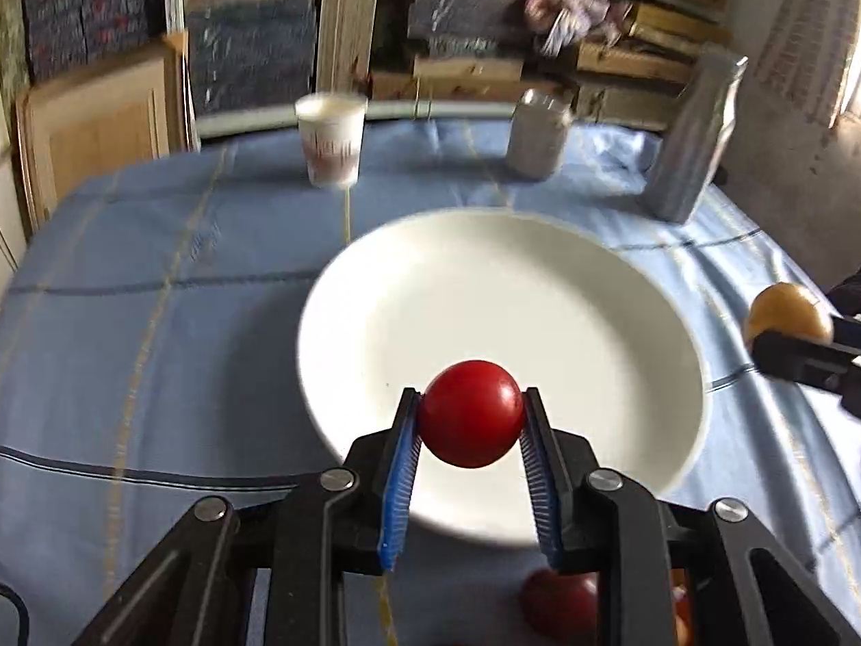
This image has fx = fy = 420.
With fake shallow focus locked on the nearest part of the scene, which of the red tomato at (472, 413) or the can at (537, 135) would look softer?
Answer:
the can
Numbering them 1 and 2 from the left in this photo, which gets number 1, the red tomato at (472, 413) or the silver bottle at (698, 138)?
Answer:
the red tomato
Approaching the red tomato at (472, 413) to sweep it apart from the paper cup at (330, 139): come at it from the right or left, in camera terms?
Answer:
left
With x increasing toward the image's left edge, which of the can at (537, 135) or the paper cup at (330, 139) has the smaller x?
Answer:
the can
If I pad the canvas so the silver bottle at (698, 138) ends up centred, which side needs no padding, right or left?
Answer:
left
